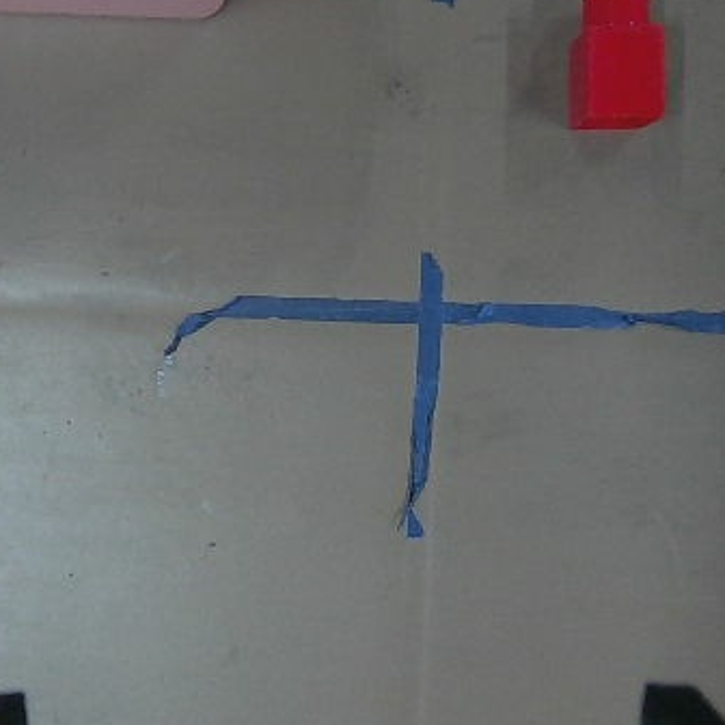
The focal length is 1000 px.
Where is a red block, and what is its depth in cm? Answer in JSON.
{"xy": [618, 55], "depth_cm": 40.2}
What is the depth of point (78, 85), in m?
0.45
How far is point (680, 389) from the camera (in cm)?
44.3
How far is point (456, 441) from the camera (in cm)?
45.1
